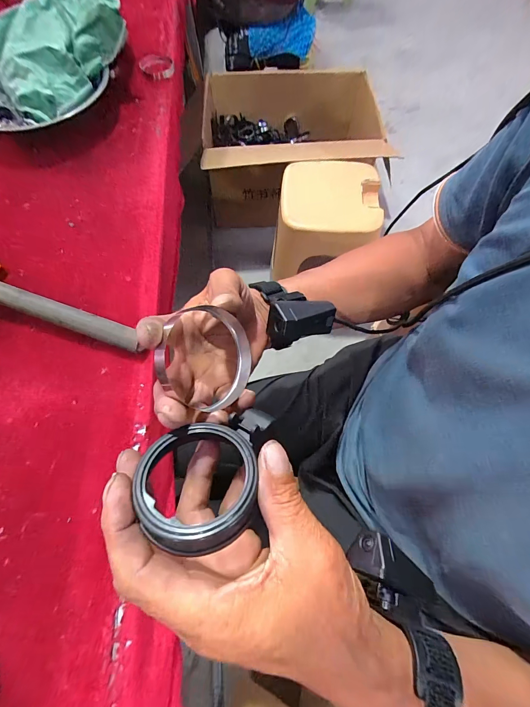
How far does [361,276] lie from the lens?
368 mm

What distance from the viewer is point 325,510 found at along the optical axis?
42.8cm

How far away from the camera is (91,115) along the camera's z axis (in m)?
0.557

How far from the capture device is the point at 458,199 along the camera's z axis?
292 mm

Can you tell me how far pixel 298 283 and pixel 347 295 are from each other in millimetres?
57

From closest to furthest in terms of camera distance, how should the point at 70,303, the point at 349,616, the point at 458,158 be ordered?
the point at 349,616 < the point at 70,303 < the point at 458,158

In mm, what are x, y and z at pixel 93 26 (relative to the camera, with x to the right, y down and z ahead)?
(-280, -532, 524)

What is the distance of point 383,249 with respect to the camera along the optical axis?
38.6 centimetres

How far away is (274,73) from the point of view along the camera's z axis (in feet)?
3.886

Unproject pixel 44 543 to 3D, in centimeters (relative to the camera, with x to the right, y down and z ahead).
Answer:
(-23.5, 20.2, 33.0)

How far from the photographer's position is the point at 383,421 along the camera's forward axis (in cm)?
36.6

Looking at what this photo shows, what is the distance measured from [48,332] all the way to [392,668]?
0.489m

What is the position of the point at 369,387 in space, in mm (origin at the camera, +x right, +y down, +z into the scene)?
(142, 47, 434)

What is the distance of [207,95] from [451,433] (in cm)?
137.4

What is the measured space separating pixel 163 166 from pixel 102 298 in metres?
0.288

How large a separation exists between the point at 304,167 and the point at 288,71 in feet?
1.809

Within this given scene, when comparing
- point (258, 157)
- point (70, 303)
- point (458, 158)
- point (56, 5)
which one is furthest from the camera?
point (458, 158)

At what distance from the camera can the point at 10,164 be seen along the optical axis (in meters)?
0.552

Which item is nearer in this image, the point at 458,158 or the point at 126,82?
the point at 126,82

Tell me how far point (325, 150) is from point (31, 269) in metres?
0.950

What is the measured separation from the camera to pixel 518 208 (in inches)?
8.73

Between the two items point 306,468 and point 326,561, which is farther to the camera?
point 306,468
